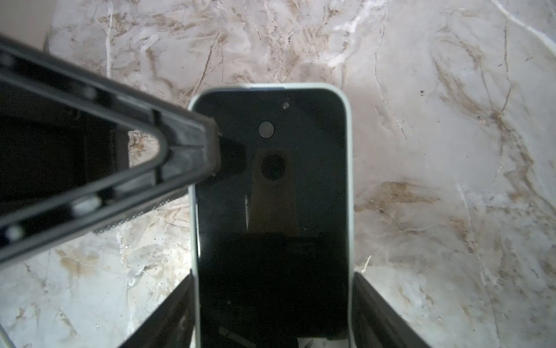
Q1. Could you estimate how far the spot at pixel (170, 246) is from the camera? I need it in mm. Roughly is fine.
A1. about 216 millimeters

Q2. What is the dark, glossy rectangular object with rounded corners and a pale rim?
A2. It looks like a smartphone with its screen off.

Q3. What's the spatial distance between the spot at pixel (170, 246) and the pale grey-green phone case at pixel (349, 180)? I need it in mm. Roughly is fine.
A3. about 210 millimeters

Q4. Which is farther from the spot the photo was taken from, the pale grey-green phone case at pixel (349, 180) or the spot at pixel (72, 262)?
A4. the spot at pixel (72, 262)

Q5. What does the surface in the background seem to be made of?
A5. It seems to be marble or a marble-patterned material, with brown and white veining.

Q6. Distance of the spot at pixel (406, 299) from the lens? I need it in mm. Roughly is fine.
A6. about 183 millimeters

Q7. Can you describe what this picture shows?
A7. A phone with a dark, reflective screen and a pale rim is seen from above against a veined, marble-look surface, with a black gripper part reaching in from the left and dark gripper tips near the phone's lower sides.

